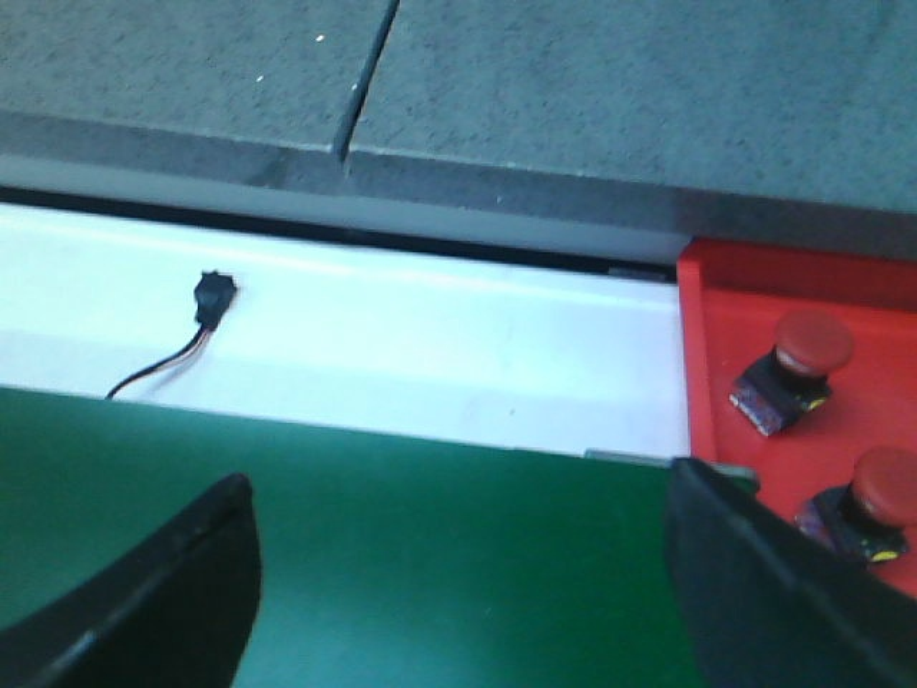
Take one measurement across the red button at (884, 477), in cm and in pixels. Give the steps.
Actual span ≈ 3.4 cm
Edge pixels: (884, 447), (884, 523)
Apparent span = 523 − 447 = 76 px
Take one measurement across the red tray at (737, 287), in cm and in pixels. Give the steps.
Actual span ≈ 15.6 cm
Edge pixels: (797, 251), (797, 510)
Apparent span = 510 − 251 = 259 px
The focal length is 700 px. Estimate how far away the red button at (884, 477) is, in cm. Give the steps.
Depth = focal length × actual span / apparent span = 700 × 3.4 / 76 = 31.3 cm
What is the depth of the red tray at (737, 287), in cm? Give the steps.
Depth = focal length × actual span / apparent span = 700 × 15.6 / 259 = 42.2 cm
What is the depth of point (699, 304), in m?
0.43
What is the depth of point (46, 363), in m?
0.43
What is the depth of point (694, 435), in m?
0.38
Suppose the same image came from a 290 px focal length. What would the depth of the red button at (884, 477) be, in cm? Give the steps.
Depth = focal length × actual span / apparent span = 290 × 3.4 / 76 = 13.0 cm
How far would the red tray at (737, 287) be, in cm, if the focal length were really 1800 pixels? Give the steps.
Depth = focal length × actual span / apparent span = 1800 × 15.6 / 259 = 108.4 cm
